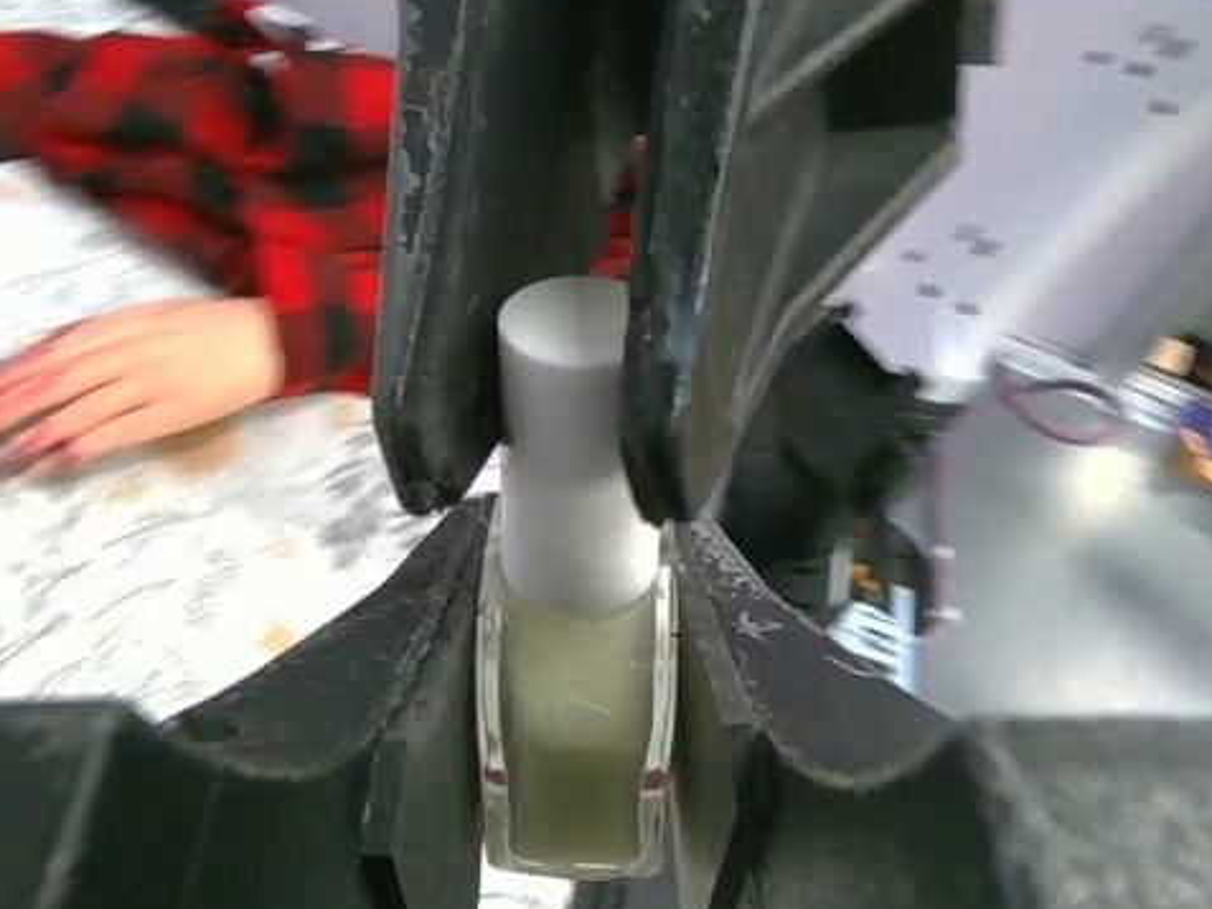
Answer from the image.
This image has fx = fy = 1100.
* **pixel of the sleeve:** [97, 110]
